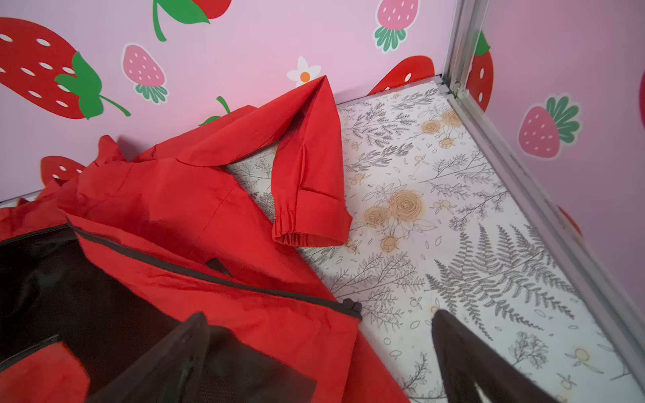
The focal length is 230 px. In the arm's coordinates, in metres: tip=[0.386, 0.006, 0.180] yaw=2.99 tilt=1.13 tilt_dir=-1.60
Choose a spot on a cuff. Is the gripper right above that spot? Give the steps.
Cuff: pixel (316, 225)
Spot straight below the gripper: (360, 359)
Gap right in the picture: about -0.033 m
Gap up in the picture: about 0.115 m
Picture right, in the arm's axes = (cos(yaw), sin(yaw)) = (cos(2.99), sin(2.99)) = (-0.989, 0.151)
Picture up, in the arm's axes = (-sin(yaw), cos(yaw)) = (-0.151, -0.989)
Move = gap right * picture right + gap up * picture up = -0.033 * (-0.989, 0.151) + 0.115 * (-0.151, -0.989) = (0.015, -0.119) m
Goal = tip + move = (0.386, 0.006) + (0.015, -0.119) = (0.401, -0.113) m
Length of the move = sqrt(0.015^2 + (-0.119)^2) = 0.120 m
Lined up (within 0.02 m)? 0.120 >= 0.02, so no
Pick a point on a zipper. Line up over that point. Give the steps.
Zipper: pixel (350, 308)
Spot straight below the gripper: (360, 359)
Gap right in the picture: about -0.002 m
Gap up in the picture: about 0.036 m
Picture right, in the arm's axes = (cos(yaw), sin(yaw)) = (cos(2.99), sin(2.99)) = (-0.989, 0.151)
Picture up, in the arm's axes = (-sin(yaw), cos(yaw)) = (-0.151, -0.989)
Move = gap right * picture right + gap up * picture up = -0.002 * (-0.989, 0.151) + 0.036 * (-0.151, -0.989) = (-0.003, -0.036) m
Goal = tip + move = (0.386, 0.006) + (-0.003, -0.036) = (0.383, -0.030) m
Length of the move = sqrt((-0.003)^2 + (-0.036)^2) = 0.036 m
Lined up before the move (within 0.02 m)? 0.036 >= 0.02, so no
